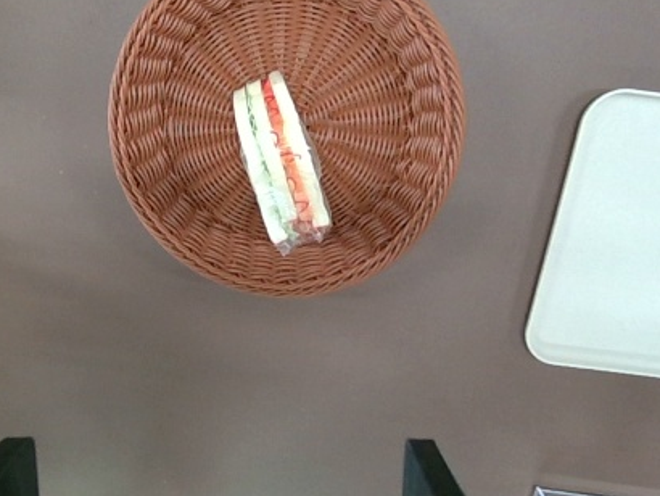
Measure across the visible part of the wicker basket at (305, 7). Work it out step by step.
Real size ≈ 28.9 cm
Edge pixels: (110, 116), (462, 116)
Apparent size = 462 - 110 = 352 px
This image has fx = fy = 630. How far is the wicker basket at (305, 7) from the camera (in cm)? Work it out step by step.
Depth = focal length * real size / apparent size = 630 * 28.9 / 352 = 51.7 cm
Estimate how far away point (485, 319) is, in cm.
61.3
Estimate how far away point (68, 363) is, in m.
0.66
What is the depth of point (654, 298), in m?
0.59
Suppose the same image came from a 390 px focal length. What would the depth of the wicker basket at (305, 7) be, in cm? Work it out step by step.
Depth = focal length * real size / apparent size = 390 * 28.9 / 352 = 32.0 cm
